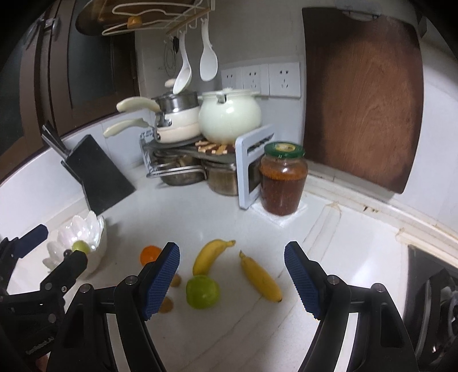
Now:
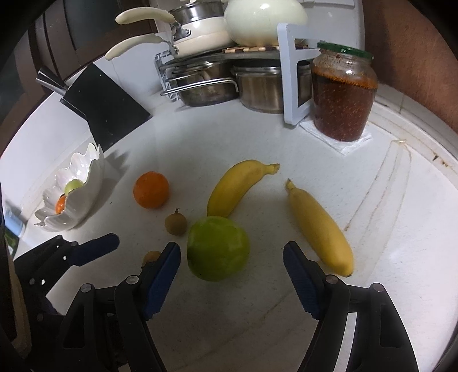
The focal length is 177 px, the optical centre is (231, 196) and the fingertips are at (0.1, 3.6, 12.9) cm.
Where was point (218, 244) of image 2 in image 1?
[202, 287]
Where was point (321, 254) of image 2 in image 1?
[262, 292]
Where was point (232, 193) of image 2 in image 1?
[207, 260]
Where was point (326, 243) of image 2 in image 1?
[265, 287]
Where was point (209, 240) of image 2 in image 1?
[197, 285]
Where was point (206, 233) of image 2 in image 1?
[195, 282]
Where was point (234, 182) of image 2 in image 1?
[208, 254]
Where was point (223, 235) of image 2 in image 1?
[205, 283]
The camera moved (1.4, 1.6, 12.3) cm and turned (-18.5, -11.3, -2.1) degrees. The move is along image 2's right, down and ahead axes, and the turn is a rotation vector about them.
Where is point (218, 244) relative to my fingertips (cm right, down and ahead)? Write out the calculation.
Same point in image 1: (202, 287)
Lens distortion: too large to triangulate
Depth by eye ≈ 11.5 cm
Right of the camera = (x − centre x) × depth ÷ focal length = (218 − 231) × 11.5 ÷ 177 = -0.8 cm
Down from the camera = (y − centre y) × depth ÷ focal length = (244 − 196) × 11.5 ÷ 177 = 3.1 cm
Offset = (right, down, depth) − fingertips = (-0.8, 3.1, 11.5) − (0.1, 3.6, 12.9) = (-0.9, -0.5, -1.4) cm
Is that point where the fingertips would close? yes
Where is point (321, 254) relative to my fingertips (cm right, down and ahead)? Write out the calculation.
Same point in image 1: (262, 292)
Lens distortion: too large to triangulate
Depth by eye ≈ 12.6 cm
Right of the camera ≈ 7.4 cm
Down from the camera ≈ 4.7 cm
Offset = (right, down, depth) − fingertips = (7.4, 4.7, 12.6) − (0.1, 3.6, 12.9) = (7.3, 1.1, -0.3) cm
Is that point where the fingertips would close? no
